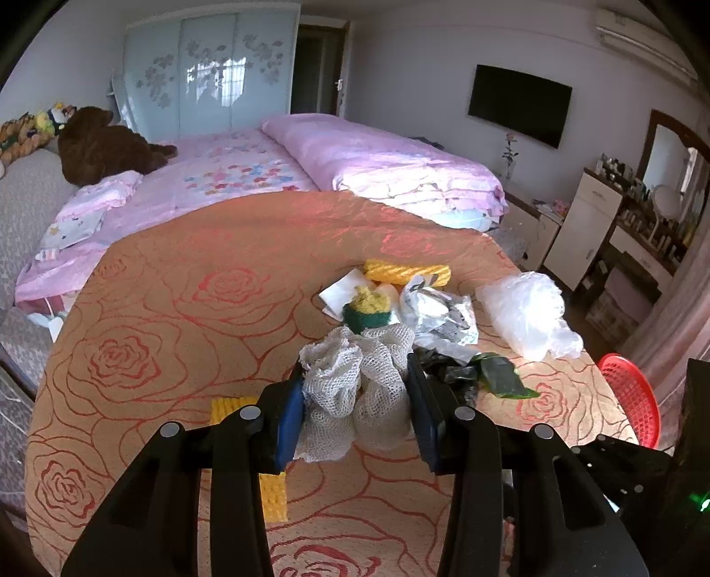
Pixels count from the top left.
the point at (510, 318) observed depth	22.0 cm
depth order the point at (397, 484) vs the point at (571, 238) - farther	The point at (571, 238)
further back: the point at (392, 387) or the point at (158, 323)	The point at (158, 323)
